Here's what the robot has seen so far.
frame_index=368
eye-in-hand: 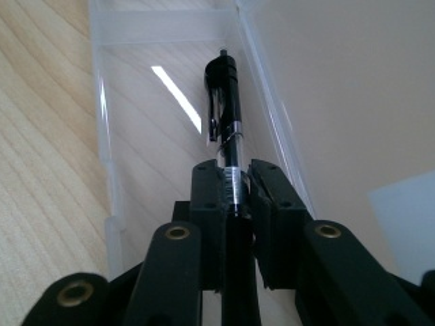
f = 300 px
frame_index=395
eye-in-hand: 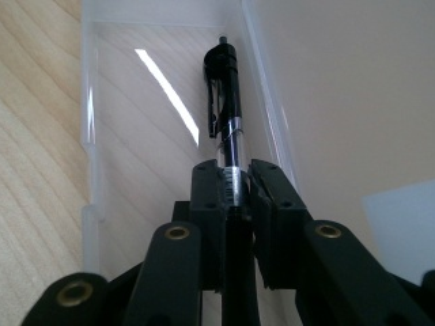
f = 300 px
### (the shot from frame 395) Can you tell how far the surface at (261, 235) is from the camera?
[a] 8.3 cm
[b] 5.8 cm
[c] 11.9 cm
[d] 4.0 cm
a

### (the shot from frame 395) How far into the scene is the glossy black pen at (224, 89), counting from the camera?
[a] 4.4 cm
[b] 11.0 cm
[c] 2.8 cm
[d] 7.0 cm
b

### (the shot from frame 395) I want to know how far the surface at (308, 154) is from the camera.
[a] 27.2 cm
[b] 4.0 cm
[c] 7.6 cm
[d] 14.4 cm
d

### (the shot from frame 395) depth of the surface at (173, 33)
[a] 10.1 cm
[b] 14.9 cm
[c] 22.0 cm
b

